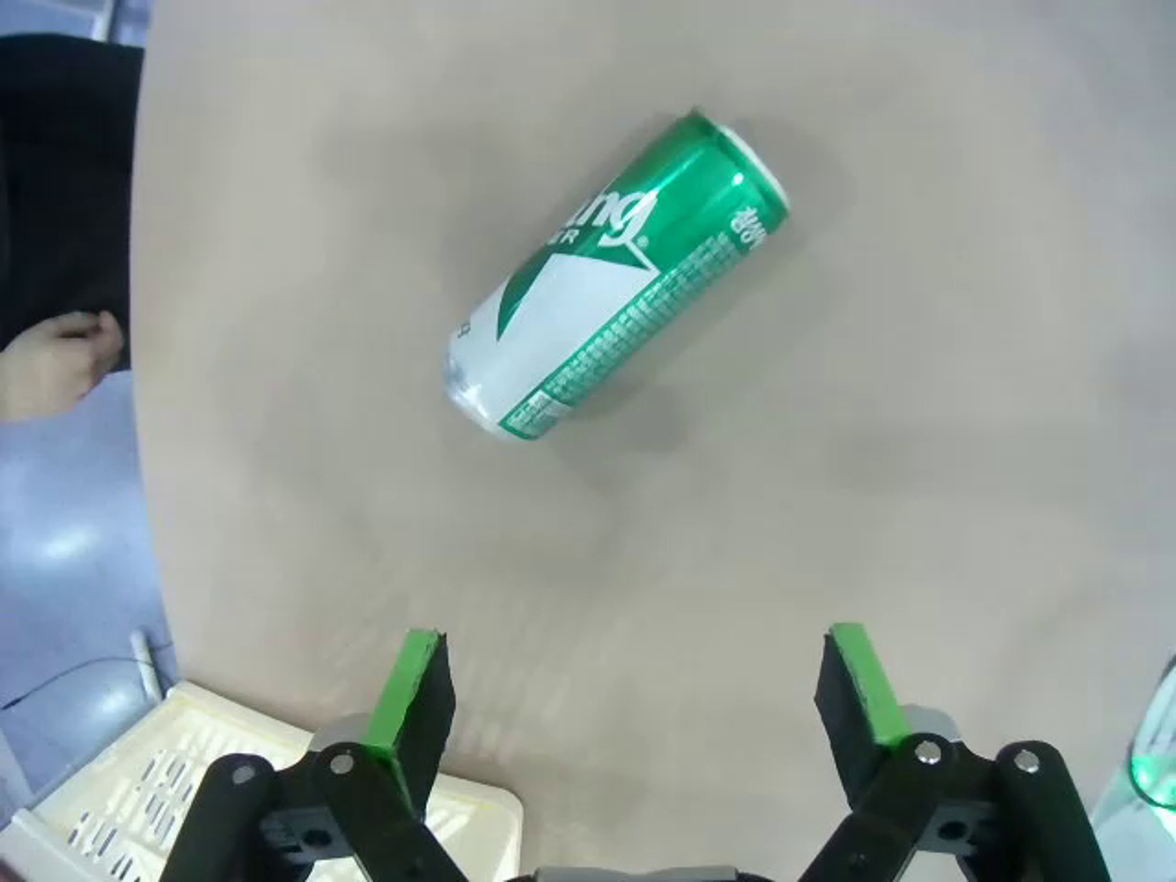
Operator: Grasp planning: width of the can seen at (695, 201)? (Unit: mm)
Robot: Around 49 mm
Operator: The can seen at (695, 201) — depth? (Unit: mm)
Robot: Around 202 mm
